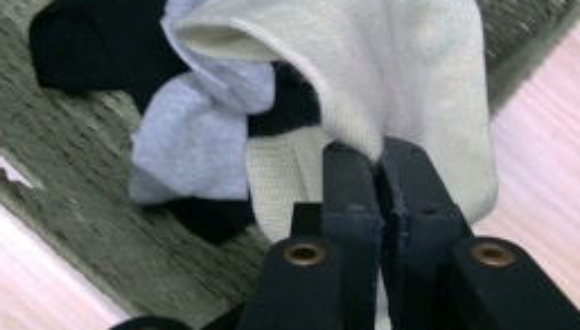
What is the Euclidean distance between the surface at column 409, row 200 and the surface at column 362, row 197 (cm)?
approximately 0.8 cm
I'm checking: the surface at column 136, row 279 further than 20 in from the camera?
no
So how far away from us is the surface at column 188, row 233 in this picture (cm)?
approximately 34.6 cm
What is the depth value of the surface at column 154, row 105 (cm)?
approximately 32.5 cm
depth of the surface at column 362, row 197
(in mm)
approximately 86 mm
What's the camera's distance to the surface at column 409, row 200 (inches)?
approximately 3.3 in
